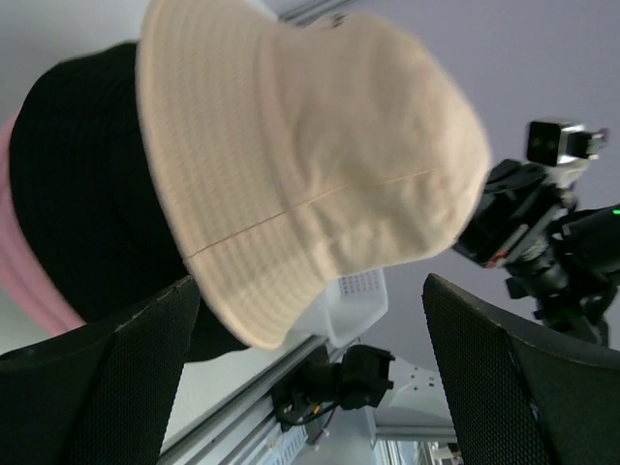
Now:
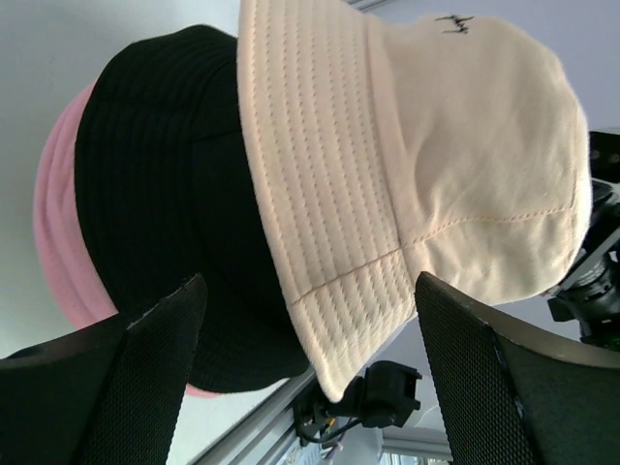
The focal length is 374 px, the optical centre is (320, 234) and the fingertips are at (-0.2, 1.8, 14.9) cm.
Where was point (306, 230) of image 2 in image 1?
[198, 198]
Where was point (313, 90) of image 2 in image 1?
[204, 85]
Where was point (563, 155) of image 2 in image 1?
[418, 122]
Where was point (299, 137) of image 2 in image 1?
[191, 123]
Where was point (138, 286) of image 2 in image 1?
[76, 268]
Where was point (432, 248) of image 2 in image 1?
[317, 210]
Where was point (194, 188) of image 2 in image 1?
[114, 178]
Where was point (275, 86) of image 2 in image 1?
[170, 85]
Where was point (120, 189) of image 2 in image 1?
[51, 186]
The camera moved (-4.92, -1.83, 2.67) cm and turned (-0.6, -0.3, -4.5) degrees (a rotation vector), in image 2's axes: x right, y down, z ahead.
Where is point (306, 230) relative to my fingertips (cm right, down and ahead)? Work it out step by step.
Same point in image 1: (198, 198)
Lens distortion: small
Corrected for the turn = (198, 198) rotated by (0.6, 0.3, 4.5) degrees = (203, 185)
Disparity in x = 203 - 306 = -103 px
Pixels from centre = 203 - 320 = -117 px
Depth = (focal length · move right - pixels from centre · move ahead) / disparity = (374 · (-4.92) - (-117) · 2.67) / (-103) = (-1840.08 - (-312.39)) / (-103) = -1527.69 / (-103) = 14.8 cm
Right of the camera = (x - centre x) · depth / focal length = (306 - 320) · 14.8 / 374 = -0.6 cm
Down from the camera = (y - centre y) · depth / focal length = (230 - 234) · 14.8 / 374 = -0.2 cm
From the fingertips = (right, down, depth) - fingertips = (-0.6, -0.2, 14.8) - (-0.2, 1.8, 14.9) = (-0.4, -2.0, -0.1) cm
Is that point where the fingertips would close? maybe
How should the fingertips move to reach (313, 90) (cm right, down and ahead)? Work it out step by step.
Same point in image 1: (204, 85)
Lens distortion: small
Corrected for the turn = (204, 85) rotated by (0.6, 0.3, 4.5) degrees = (218, 72)
Disparity in x = 218 - 313 = -95 px
Pixels from centre = 218 - 320 = -102 px
Depth = (focal length · move right - pixels from centre · move ahead) / disparity = (374 · (-4.92) - (-102) · 2.67) / (-95) = (-1840.08 - (-272.34)) / (-95) = -1567.74 / (-95) = 16.5 cm
Right of the camera = (x - centre x) · depth / focal length = (313 - 320) · 16.5 / 374 = -0.3 cm
Down from the camera = (y - centre y) · depth / focal length = (90 - 234) · 16.5 / 374 = -6.4 cm
From the fingertips = (right, down, depth) - fingertips = (-0.3, -6.4, 16.5) - (-0.2, 1.8, 14.9) = (-0.1, -8.2, 1.6) cm
Is that point where the fingertips would close? no
